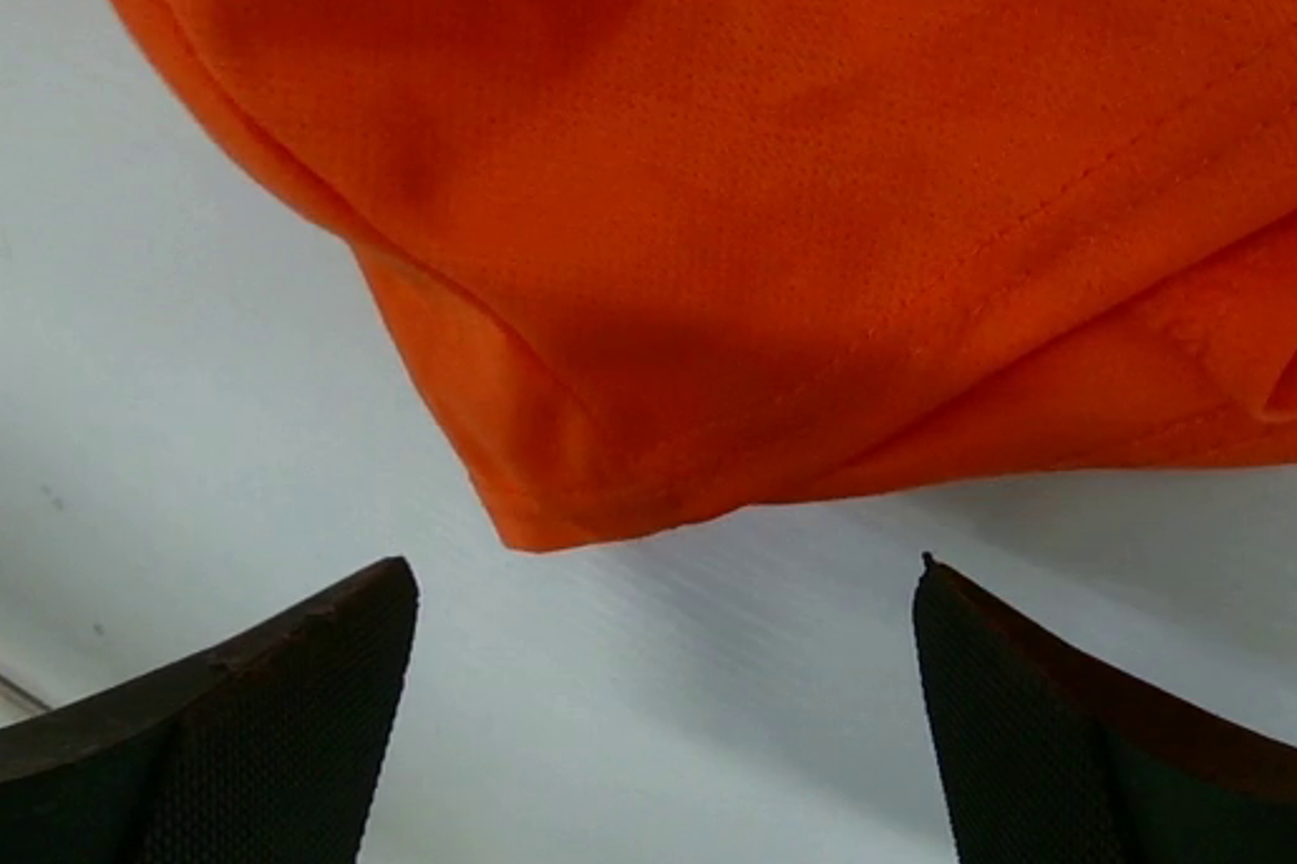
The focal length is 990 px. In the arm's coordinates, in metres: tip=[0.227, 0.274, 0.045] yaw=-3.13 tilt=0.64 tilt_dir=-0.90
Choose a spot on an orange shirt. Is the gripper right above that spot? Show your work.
Orange shirt: at (829, 164)
Where the gripper would land: (744, 504)
Offset right in the image ≈ 0.020 m
Offset up in the image ≈ 0.060 m
Image right, in the arm's axes = (cos(yaw), sin(yaw)) = (cos(-3.13), sin(-3.13)) = (-1.000, -0.012)
Image up, in the arm's axes = (-sin(yaw), cos(yaw)) = (0.012, -1.000)
Move = offset right × image right + offset up × image up = 0.020 × (-1.000, -0.012) + 0.060 × (0.012, -1.000) = (-0.019, -0.060) m
Target = tip + move = (0.227, 0.274) + (-0.019, -0.060) = (0.208, 0.214) m
Distance to move = √((-0.019)² + (-0.060)²) = 0.063 m
Lined up (within 0.02 m)? 0.063 ≥ 0.02, so no
